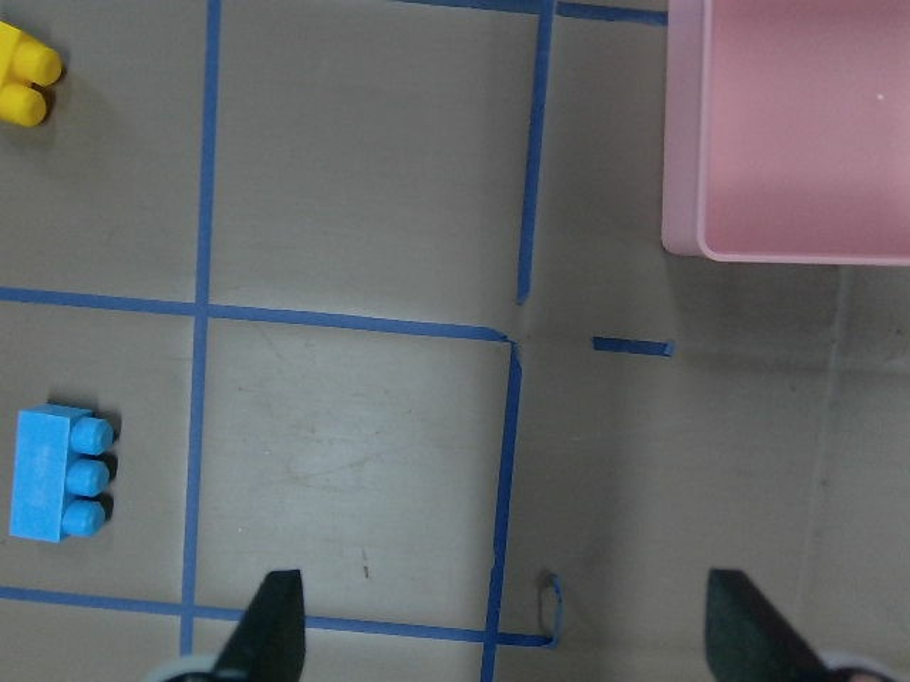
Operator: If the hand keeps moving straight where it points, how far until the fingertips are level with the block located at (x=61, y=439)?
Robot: 0.313 m
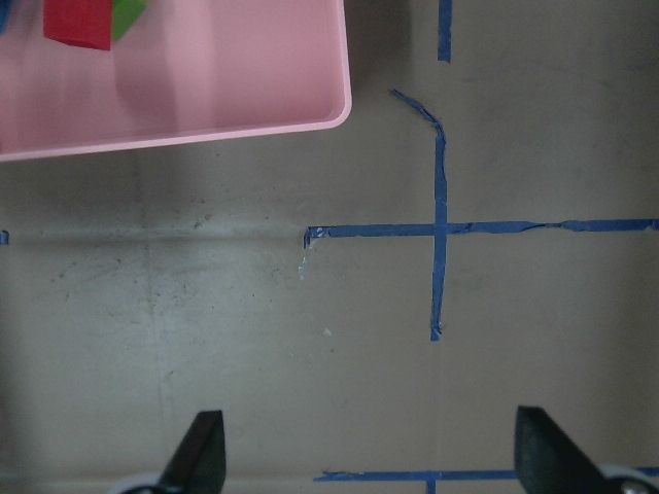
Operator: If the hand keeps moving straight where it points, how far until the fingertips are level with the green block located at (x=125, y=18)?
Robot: 0.222 m
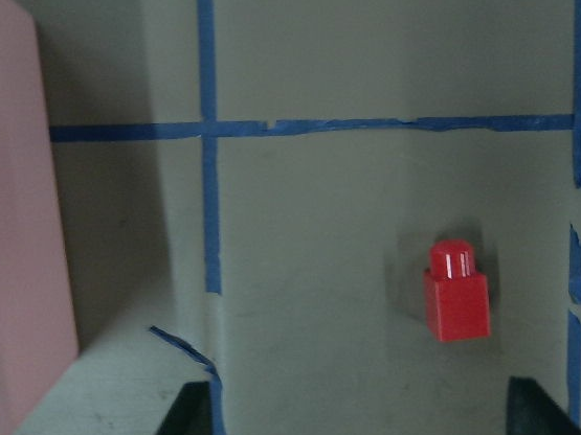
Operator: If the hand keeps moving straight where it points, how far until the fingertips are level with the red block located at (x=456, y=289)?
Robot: 0.128 m
